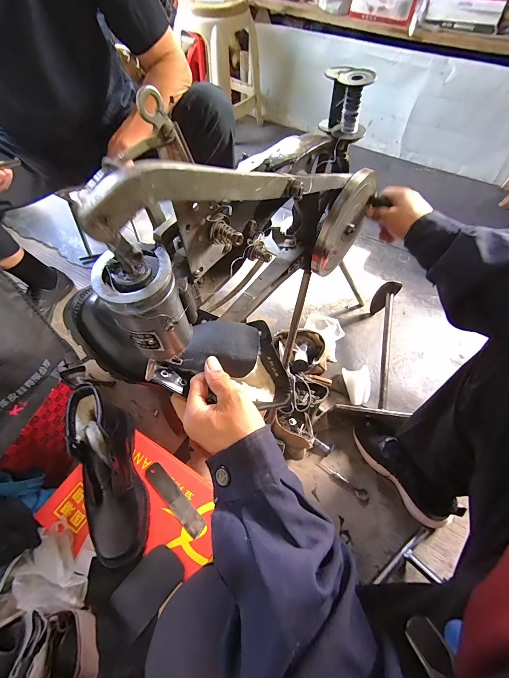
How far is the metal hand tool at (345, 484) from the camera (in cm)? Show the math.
Edges: (319, 463), (367, 504)
True size across the line of sight: about 15.1 cm
Size in pixels = sqrt((367 - 319)^2 + (504 - 463)^2) = 63 px
Focal length: about 300 px
Distance = focal length * true size / size in pixels = 300 * 15.1 / 63 = 71.9 cm
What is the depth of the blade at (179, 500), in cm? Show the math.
Edges: (149, 466), (201, 533)
True size across the line of sight: about 16.8 cm
Size in pixels = sqrt((201 - 149)^2 + (533 - 466)^2) = 85 px
Distance = focal length * true size / size in pixels = 300 * 16.8 / 85 = 59.3 cm
